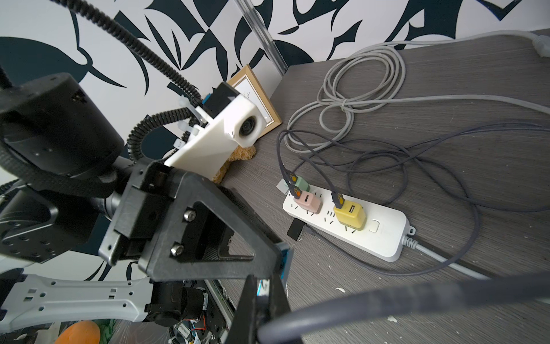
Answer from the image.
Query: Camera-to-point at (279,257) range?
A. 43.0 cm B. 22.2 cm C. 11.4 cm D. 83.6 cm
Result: C
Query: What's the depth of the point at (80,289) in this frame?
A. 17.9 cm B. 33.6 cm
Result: B
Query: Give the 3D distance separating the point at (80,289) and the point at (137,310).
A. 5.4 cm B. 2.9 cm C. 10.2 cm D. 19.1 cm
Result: C
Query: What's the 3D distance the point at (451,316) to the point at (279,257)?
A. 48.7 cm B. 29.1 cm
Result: B
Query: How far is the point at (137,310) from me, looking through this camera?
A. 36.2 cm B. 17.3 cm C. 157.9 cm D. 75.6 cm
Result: A
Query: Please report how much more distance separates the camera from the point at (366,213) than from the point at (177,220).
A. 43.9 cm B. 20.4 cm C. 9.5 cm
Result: B
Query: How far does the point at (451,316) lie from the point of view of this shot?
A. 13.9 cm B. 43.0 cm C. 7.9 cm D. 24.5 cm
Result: D
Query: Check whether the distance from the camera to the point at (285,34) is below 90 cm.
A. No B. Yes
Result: B
